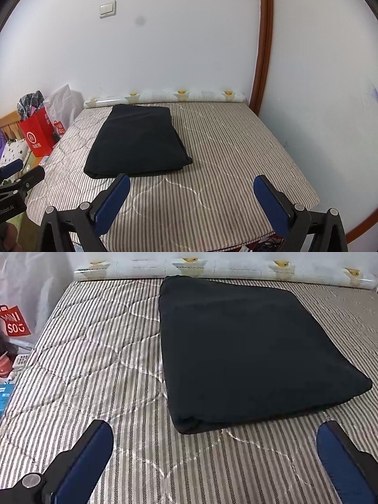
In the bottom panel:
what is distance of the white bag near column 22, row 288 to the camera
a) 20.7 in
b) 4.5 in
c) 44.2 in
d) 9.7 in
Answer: a
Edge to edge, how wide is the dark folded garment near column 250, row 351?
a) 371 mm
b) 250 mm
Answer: b
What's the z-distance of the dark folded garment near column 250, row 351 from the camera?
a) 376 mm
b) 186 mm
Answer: a
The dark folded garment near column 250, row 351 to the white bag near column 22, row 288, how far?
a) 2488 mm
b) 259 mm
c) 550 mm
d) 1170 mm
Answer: c
